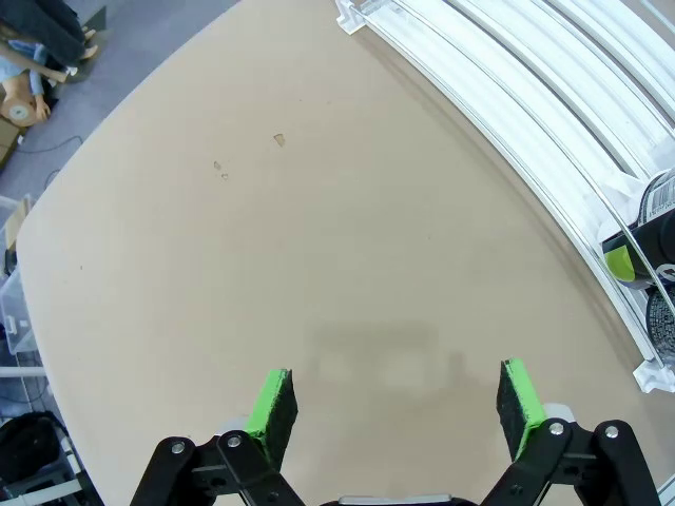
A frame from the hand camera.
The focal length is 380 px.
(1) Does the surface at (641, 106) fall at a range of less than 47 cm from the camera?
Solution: Yes
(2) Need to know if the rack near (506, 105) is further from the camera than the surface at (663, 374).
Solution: Yes
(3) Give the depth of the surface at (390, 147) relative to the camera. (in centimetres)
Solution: 26.5 cm
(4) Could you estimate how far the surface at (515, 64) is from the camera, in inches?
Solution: 9.6 in
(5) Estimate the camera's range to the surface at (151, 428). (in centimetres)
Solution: 28.9 cm
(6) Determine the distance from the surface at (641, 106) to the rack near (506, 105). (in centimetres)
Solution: 12.0 cm
